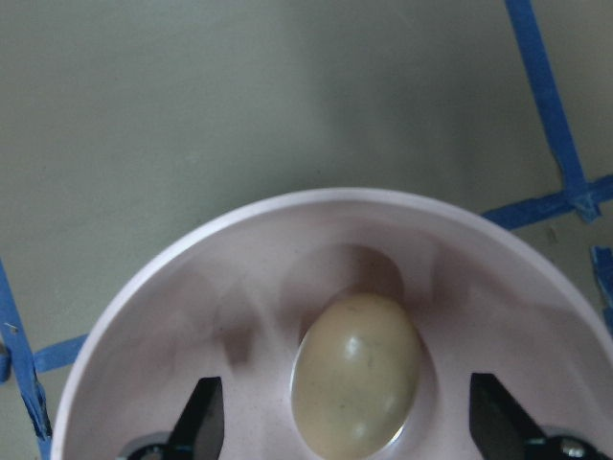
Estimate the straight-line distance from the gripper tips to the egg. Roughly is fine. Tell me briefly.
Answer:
Around 2 centimetres to the egg.
